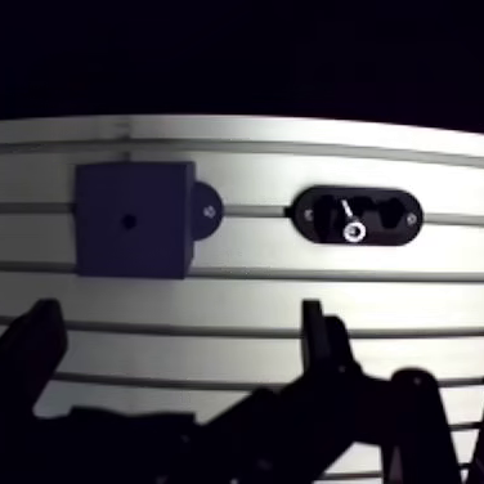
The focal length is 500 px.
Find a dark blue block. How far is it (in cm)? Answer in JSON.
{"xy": [133, 196], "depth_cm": 30.8}
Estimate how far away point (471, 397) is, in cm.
42.8
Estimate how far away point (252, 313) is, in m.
0.399
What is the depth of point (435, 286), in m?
0.402
